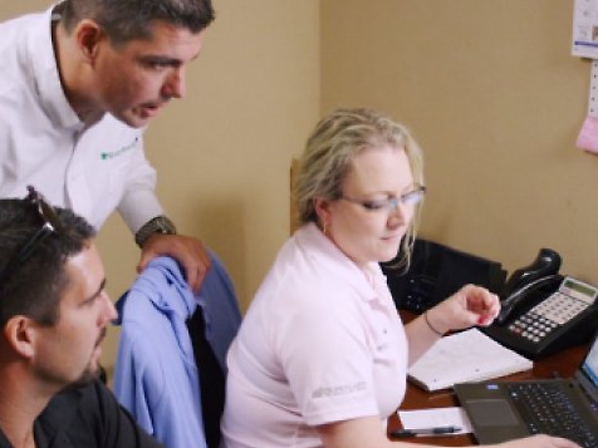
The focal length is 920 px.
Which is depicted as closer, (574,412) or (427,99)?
(574,412)

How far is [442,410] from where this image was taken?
5.84ft

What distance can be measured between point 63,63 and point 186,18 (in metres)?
0.23

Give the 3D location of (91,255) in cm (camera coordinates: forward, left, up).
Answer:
(121, 28, -4)

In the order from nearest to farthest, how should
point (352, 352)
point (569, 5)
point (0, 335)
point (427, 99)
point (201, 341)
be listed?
point (0, 335)
point (352, 352)
point (201, 341)
point (569, 5)
point (427, 99)

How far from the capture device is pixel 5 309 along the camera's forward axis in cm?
113

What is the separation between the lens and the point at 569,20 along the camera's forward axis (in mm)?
2069

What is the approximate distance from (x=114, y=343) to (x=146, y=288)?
1.24 meters

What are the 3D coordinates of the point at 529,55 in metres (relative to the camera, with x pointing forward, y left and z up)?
(2.16, -0.54, 0.39)

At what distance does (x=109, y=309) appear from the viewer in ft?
4.15

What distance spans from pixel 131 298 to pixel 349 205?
41cm

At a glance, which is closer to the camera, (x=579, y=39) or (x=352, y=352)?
(x=352, y=352)

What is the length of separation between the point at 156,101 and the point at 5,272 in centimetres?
44

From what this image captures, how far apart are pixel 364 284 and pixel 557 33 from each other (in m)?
0.87

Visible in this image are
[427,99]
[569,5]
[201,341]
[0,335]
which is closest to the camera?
[0,335]

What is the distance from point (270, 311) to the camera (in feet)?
5.02

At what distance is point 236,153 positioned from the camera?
277 cm

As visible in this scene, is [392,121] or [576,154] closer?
[392,121]

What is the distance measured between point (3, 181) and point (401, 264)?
3.64 ft

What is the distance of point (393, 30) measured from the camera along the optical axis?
98.5 inches

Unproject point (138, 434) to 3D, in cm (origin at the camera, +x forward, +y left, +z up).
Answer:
(139, 24, -32)

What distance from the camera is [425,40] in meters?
2.41

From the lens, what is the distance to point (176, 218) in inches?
107
